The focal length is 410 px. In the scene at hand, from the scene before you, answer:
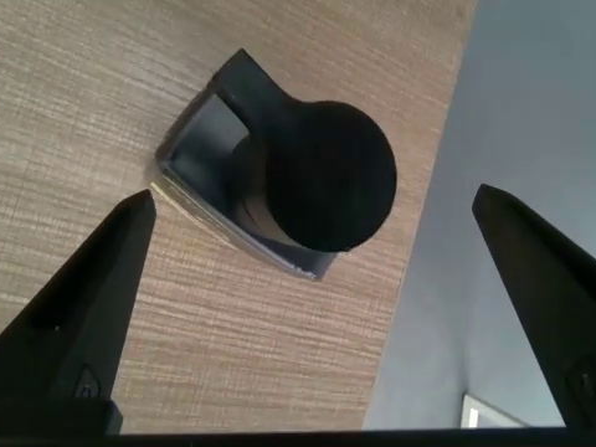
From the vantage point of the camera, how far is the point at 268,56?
0.22 metres

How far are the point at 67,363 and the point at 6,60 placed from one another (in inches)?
6.57

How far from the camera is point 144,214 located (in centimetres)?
11.3

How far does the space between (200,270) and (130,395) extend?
0.237 ft

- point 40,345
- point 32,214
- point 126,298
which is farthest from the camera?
point 32,214

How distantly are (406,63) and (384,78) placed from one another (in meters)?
0.02

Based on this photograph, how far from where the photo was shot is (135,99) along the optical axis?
0.20 meters

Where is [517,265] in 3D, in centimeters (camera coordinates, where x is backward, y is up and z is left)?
(-10.3, -1.0, -5.4)

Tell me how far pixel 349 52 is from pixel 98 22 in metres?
0.14

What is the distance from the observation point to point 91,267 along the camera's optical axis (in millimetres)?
86

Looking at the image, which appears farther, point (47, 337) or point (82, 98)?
point (82, 98)

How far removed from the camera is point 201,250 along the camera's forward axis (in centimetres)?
21.2

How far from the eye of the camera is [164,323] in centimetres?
20.7

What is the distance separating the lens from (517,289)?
0.342 ft

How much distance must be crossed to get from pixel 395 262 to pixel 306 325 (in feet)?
0.23

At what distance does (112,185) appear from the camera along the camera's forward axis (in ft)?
0.64

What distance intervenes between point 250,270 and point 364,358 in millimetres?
97

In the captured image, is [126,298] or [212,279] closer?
[126,298]

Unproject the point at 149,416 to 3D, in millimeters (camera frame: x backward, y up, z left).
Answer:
(-207, -101, 77)

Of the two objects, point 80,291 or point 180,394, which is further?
point 180,394

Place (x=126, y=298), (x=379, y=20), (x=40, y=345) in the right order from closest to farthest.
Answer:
(x=40, y=345)
(x=126, y=298)
(x=379, y=20)

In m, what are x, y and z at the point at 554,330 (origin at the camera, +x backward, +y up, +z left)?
(-0.089, -0.023, -0.055)

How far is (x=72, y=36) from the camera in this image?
181 millimetres
